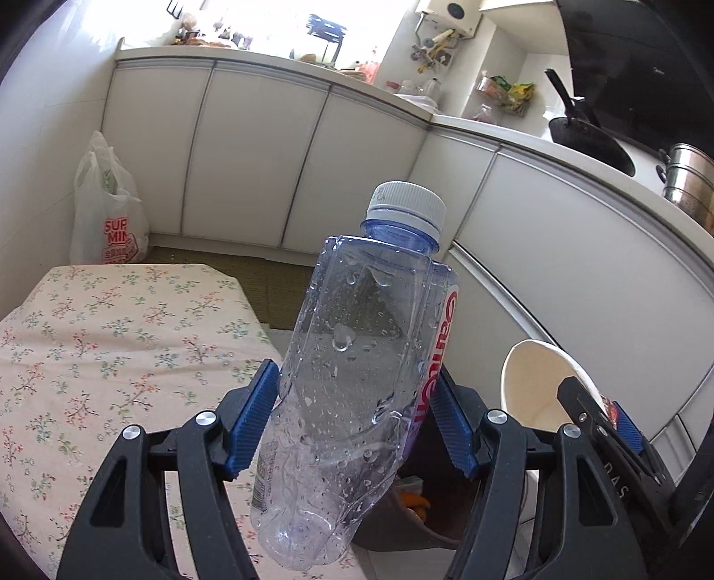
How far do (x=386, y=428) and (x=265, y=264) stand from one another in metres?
1.050

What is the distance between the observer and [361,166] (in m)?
0.928

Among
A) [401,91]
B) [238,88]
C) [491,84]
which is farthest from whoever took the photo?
[401,91]

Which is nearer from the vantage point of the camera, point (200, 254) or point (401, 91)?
point (200, 254)

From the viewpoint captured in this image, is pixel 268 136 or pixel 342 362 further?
pixel 268 136

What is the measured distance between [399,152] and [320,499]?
1060 mm

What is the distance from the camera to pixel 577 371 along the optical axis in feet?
0.452

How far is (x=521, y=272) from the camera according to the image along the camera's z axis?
539 mm

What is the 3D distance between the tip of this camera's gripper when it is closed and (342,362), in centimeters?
4.5

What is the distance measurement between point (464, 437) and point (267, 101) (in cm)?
95.9

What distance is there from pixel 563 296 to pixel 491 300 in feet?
0.655

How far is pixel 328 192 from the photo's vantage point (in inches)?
37.75

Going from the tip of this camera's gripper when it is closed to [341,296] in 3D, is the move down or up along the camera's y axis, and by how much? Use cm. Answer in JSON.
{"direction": "up", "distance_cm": 3.5}

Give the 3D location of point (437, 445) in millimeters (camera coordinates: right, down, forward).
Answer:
(167, 290, 457)

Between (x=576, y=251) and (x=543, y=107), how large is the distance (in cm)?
110.0

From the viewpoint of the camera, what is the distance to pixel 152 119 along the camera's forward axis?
0.582 metres

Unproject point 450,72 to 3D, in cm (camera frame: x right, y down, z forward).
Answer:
(57.1, -128.5, 112.6)

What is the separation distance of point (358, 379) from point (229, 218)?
3.227ft

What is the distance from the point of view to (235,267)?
973 mm

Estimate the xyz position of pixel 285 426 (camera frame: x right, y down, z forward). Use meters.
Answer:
(-0.025, 0.049, 0.092)

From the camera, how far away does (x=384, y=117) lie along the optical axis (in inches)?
32.56

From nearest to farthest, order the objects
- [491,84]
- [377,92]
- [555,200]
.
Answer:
[555,200] < [377,92] < [491,84]

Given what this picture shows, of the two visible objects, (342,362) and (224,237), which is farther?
(224,237)

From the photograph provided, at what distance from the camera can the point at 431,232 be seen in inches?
3.81

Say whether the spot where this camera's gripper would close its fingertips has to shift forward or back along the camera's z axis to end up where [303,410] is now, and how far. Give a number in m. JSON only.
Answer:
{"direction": "back", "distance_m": 0.040}

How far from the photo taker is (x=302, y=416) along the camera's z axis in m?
0.090

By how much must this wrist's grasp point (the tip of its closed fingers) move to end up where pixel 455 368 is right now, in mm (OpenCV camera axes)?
(284, 166, 566)
